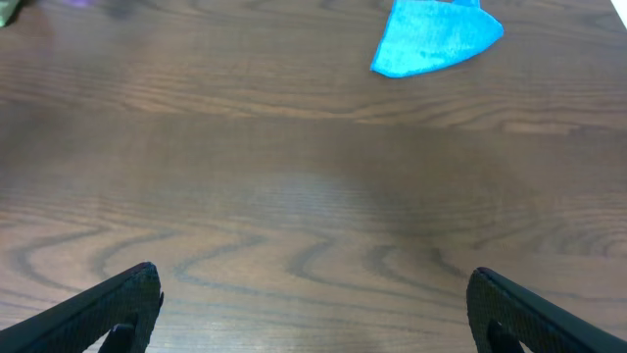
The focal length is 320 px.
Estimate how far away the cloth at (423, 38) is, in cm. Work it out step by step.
True size ≈ 18.3 cm
Endpoints: (382, 38), (498, 38)
Apparent size = 498 − 382 = 116 px
Distance from the camera = focal length × true size / apparent size = 320 × 18.3 / 116 = 50.5 cm
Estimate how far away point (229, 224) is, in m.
0.40
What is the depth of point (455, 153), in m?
0.45
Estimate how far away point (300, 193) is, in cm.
41.8
